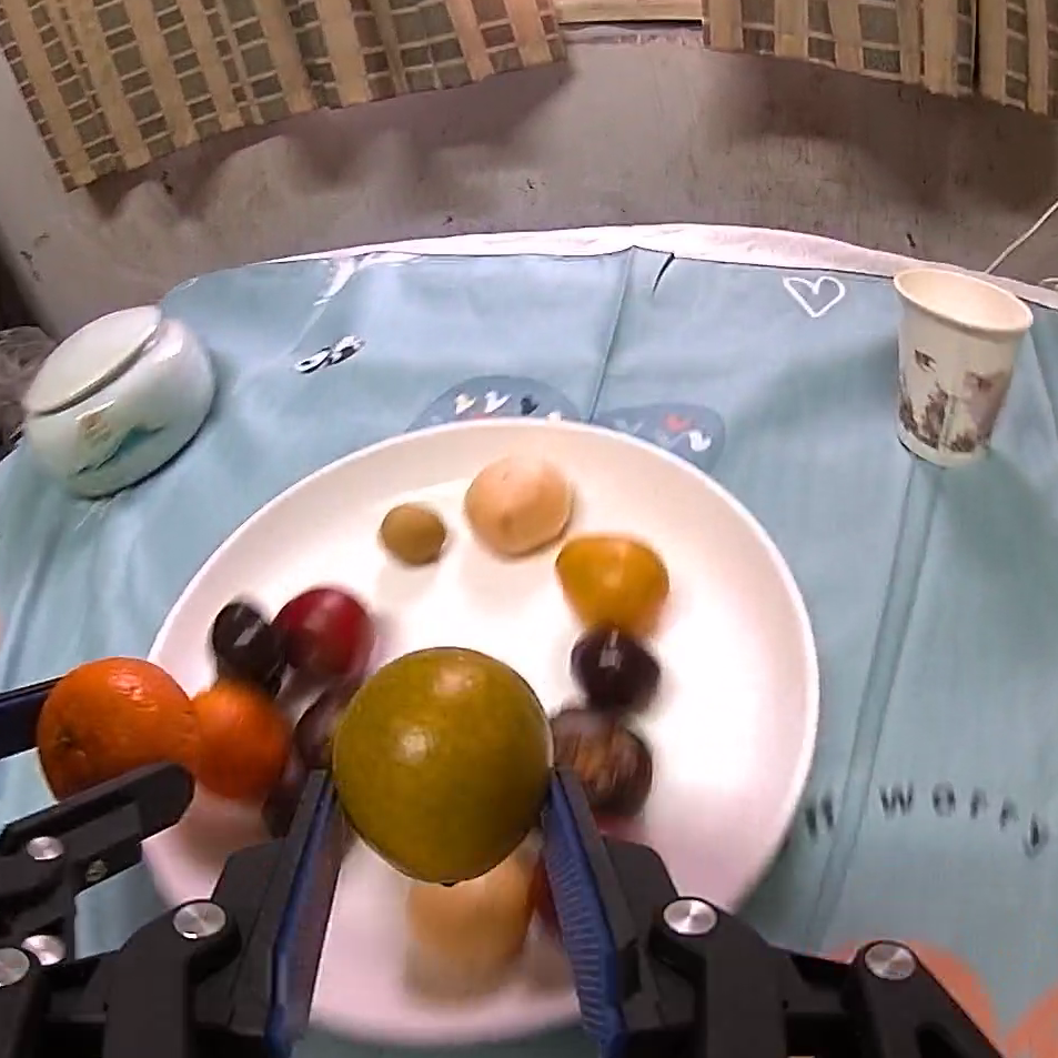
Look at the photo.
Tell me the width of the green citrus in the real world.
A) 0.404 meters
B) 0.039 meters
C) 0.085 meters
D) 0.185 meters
B
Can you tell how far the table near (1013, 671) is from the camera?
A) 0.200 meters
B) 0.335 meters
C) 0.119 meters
A
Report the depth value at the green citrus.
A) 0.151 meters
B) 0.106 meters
B
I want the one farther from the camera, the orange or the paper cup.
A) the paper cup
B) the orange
A
